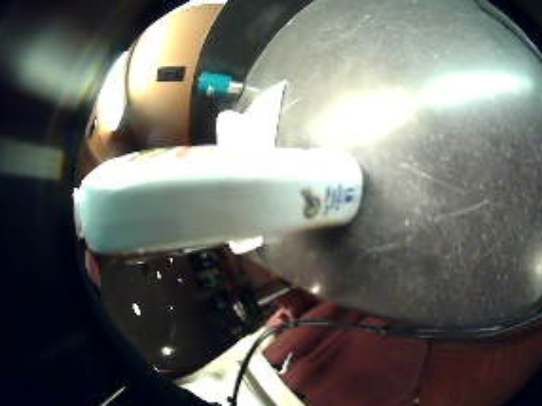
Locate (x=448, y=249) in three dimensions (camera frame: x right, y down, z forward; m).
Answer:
(0.102, 0.032, 0.046)

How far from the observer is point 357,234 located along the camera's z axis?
4.28 inches

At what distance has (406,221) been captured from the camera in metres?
0.074

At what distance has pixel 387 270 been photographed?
85mm

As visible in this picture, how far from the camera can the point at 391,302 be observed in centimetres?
7.8

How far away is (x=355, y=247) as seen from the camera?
0.113 m

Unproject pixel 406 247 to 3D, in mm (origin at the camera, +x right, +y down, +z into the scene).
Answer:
(88, 32, 73)

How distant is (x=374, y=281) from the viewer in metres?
0.095

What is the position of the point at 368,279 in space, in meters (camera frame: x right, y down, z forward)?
(0.075, 0.066, 0.099)

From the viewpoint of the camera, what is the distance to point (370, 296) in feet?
0.315

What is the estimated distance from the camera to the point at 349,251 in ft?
0.390

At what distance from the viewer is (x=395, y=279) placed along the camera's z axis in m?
0.078
